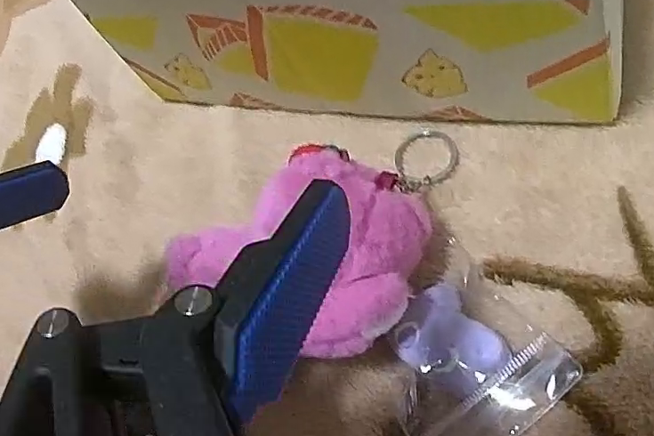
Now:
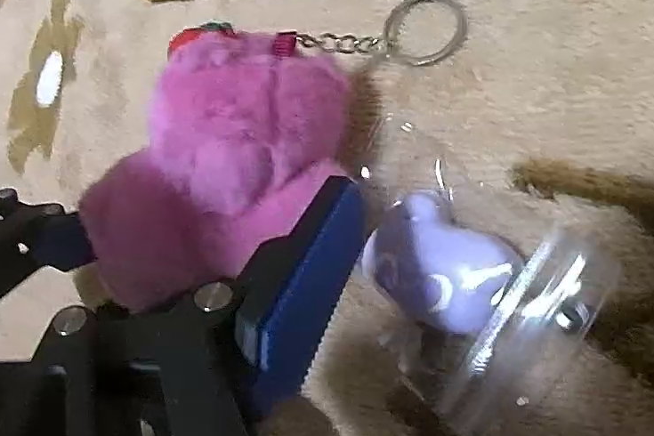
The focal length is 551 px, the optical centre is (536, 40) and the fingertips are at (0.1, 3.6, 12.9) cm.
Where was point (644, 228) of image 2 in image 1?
[576, 305]
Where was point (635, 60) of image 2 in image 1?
[574, 190]
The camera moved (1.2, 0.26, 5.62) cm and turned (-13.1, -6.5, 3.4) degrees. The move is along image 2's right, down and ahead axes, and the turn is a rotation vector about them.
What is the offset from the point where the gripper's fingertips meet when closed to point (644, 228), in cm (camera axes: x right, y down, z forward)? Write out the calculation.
Match in image 1: (576, 305)
Lens distortion: too large to triangulate
Depth ≈ 11.9 cm
Right of the camera ≈ 2.5 cm
Down from the camera ≈ 4.3 cm
From the fingertips = (right, down, depth) - fingertips = (2.5, 4.3, 11.9) - (0.1, 3.6, 12.9) = (2.4, 0.7, -1.0) cm
Between the fingers? maybe
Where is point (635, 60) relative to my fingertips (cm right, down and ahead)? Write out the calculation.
Match in image 1: (574, 190)
Lens distortion: small
With the camera's turn undone = (574, 190) rotated by (13.1, 6.5, -3.4) degrees = (640, 57)
Shift in x = 640 - 635 = 5 px, too small to triangulate
Depth ≈ 13.9 cm
Right of the camera = (x - centre x) * depth / focal length = (635 - 536) * 13.9 / 551 = 2.5 cm
Down from the camera = (y - centre y) * depth / focal length = (60 - 40) * 13.9 / 551 = 0.5 cm
From the fingertips = (right, down, depth) - fingertips = (2.5, 0.5, 13.9) - (0.1, 3.6, 12.9) = (2.4, -3.1, 1.0) cm
Between the fingers? no
